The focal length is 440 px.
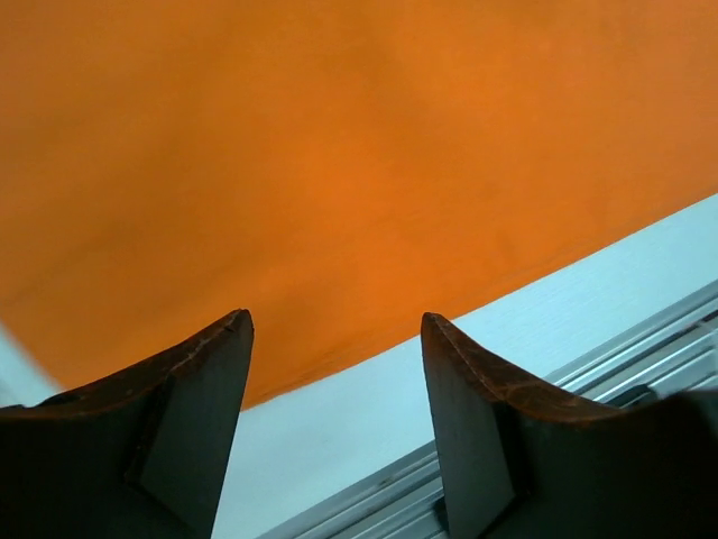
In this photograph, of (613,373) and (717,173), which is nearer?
(717,173)

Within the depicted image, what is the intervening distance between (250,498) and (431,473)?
138mm

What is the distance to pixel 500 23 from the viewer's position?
212mm

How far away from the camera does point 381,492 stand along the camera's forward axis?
0.338 meters

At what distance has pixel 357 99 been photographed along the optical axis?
0.694 ft

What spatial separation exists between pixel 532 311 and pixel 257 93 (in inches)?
8.36

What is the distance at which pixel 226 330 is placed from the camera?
0.122 m

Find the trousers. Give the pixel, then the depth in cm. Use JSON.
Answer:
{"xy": [338, 147], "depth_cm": 21.8}

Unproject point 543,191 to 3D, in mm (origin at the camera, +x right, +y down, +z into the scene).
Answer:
(111, -47, 252)

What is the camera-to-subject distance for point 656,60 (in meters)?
0.237

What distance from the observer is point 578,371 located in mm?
319

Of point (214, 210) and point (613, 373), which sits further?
point (613, 373)

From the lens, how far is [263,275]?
0.765 ft

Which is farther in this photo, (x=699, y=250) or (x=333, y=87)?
(x=699, y=250)

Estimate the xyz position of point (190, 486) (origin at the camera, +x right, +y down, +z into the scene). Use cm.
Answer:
(-3.5, 4.6, 9.5)

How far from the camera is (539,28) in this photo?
21.7 cm

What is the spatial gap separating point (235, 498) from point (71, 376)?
134 millimetres

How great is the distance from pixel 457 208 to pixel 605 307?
142mm
